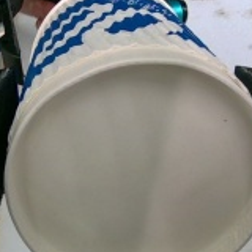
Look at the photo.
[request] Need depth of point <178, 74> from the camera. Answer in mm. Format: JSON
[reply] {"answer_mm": 76}
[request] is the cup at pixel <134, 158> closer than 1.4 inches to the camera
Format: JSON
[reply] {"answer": false}
